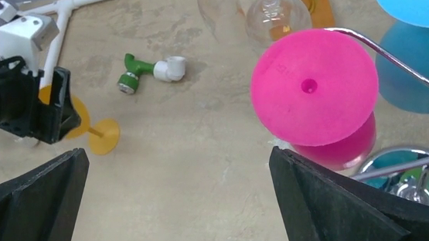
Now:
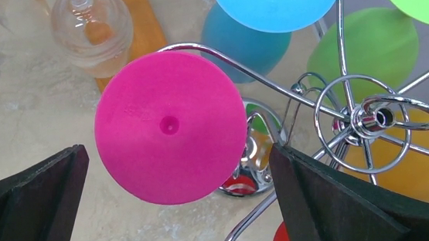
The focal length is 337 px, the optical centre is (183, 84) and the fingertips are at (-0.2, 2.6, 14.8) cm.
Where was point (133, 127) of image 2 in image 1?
[280, 81]
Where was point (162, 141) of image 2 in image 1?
[301, 97]
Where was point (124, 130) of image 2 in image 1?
[272, 82]
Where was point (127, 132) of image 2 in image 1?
[274, 84]
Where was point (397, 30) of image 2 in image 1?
out of view
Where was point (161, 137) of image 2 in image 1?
[301, 93]
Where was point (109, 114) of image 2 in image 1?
[264, 68]
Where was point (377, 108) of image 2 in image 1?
out of view
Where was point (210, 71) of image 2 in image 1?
[353, 50]
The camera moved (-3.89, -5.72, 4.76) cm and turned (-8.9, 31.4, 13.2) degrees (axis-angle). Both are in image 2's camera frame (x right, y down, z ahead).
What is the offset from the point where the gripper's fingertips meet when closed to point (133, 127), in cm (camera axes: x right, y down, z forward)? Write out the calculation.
Same point in image 1: (280, 81)
Lens distortion: small
Corrected for the turn = (280, 81) rotated by (8.9, -31.4, -13.2) degrees = (82, 27)
Disparity in y = 27 - 127 = -100 px
Pixels from centre = 27 - 84 = -57 px
Depth = (focal length * move down - pixels from centre * move ahead) / disparity = (337 * (-5.72) - (-57) * 4.76) / (-100) = (-1927.64 - (-271.32)) / (-100) = -1656.32 / (-100) = 16.6 cm
Right of the camera = (x - centre x) * depth / focal length = (133 - 183) * 16.6 / 337 = -2.5 cm
Down from the camera = (y - centre y) * depth / focal length = (127 - 84) * 16.6 / 337 = 2.1 cm
From the fingertips = (right, down, depth) - fingertips = (-2.5, 2.1, 16.6) - (-0.2, 2.6, 14.8) = (-2.3, -0.5, 1.8) cm
If I closed now, would that point be between the fingertips? no
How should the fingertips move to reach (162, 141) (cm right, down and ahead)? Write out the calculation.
Same point in image 1: (301, 97)
Lens distortion: small
Corrected for the turn = (301, 97) rotated by (8.9, -31.4, -13.2) degrees = (106, 39)
Disparity in y = 39 - 141 = -102 px
Pixels from centre = 39 - 84 = -45 px
Depth = (focal length * move down - pixels from centre * move ahead) / disparity = (337 * (-5.72) - (-45) * 4.76) / (-102) = (-1927.64 - (-214.2)) / (-102) = -1713.44 / (-102) = 16.8 cm
Right of the camera = (x - centre x) * depth / focal length = (162 - 183) * 16.8 / 337 = -1.0 cm
Down from the camera = (y - centre y) * depth / focal length = (141 - 84) * 16.8 / 337 = 2.8 cm
From the fingertips = (right, down, depth) - fingertips = (-1.0, 2.8, 16.8) - (-0.2, 2.6, 14.8) = (-0.8, 0.2, 2.0) cm
If I closed now, would that point be between the fingertips? maybe
